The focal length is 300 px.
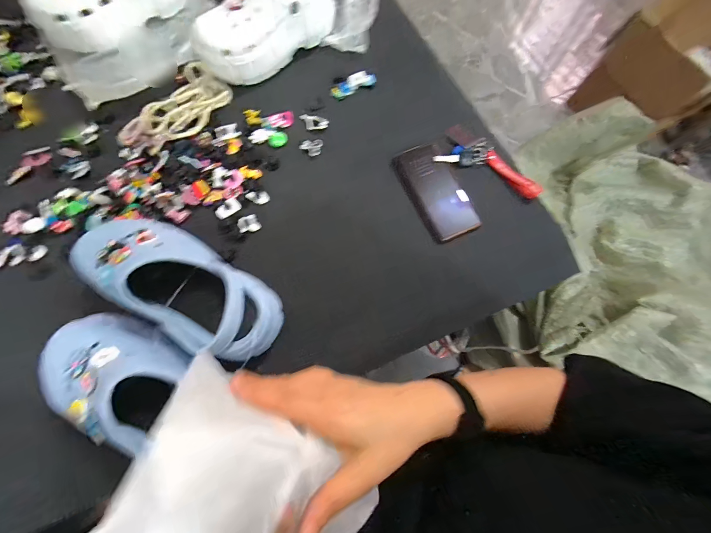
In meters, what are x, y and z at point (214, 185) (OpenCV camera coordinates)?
(-0.214, -0.122, 0.458)

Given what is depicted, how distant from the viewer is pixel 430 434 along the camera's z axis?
24.0 centimetres

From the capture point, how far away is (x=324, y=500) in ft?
0.665

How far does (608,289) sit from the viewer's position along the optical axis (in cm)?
71.5

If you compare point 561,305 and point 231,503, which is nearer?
point 231,503

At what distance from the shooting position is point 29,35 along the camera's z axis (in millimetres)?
569

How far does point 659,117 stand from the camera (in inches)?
62.22

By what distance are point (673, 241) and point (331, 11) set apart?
35.80 inches

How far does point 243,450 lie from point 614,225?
3.100 feet

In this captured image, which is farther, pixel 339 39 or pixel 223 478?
pixel 339 39

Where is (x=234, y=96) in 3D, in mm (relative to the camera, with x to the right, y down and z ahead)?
(-215, -301, 536)

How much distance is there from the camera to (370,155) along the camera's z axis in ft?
1.645

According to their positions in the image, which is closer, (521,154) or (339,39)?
(339,39)

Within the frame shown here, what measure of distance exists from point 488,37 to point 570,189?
1268 mm

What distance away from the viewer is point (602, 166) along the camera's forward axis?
33.86 inches

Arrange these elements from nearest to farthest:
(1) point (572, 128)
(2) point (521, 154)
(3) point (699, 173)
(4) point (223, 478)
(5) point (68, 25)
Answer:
(4) point (223, 478) < (5) point (68, 25) < (1) point (572, 128) < (2) point (521, 154) < (3) point (699, 173)

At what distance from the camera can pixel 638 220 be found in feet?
2.424

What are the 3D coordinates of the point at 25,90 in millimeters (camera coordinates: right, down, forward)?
(-566, -302, 518)

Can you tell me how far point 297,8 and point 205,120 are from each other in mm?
234

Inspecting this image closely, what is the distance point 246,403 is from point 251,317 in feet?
0.486

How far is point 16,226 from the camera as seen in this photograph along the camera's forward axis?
442 mm

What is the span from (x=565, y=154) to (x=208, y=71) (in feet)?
2.618

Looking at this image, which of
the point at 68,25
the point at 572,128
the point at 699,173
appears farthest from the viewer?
the point at 699,173
